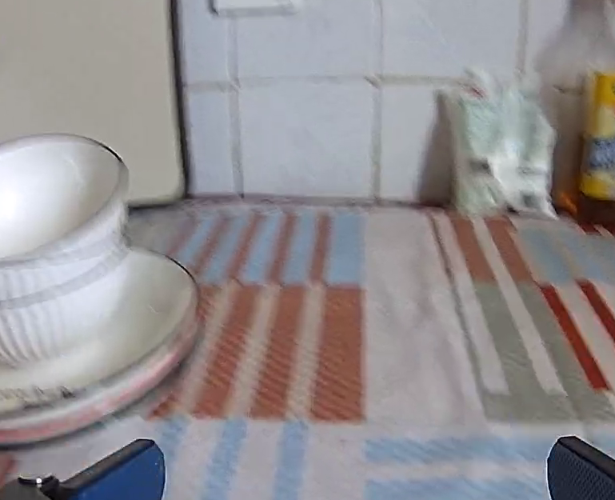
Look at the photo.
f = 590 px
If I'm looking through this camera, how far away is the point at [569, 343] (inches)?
Estimated at 14.4in.
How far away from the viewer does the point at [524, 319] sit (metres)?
Approximately 0.394m.
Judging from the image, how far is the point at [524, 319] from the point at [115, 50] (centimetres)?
About 44.0cm apart.
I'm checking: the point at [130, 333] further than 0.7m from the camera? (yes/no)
no
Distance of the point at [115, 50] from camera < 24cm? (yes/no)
no
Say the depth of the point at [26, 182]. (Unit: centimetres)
The camera is 32.4cm from the point at [26, 182].
